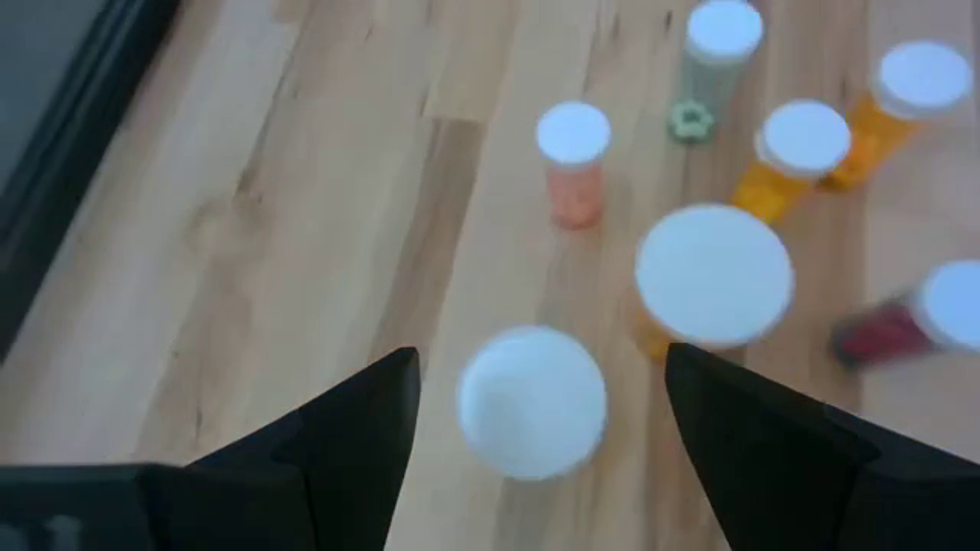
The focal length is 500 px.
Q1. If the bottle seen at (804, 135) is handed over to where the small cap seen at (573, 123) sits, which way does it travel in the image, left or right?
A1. Left.

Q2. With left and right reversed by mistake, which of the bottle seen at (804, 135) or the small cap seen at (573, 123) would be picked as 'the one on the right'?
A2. The small cap.

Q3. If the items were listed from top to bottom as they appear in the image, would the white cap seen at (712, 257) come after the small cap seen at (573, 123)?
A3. Yes.

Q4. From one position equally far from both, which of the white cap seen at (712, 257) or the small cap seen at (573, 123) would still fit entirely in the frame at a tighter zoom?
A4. The small cap.

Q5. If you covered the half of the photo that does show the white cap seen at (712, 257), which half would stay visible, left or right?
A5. Left.

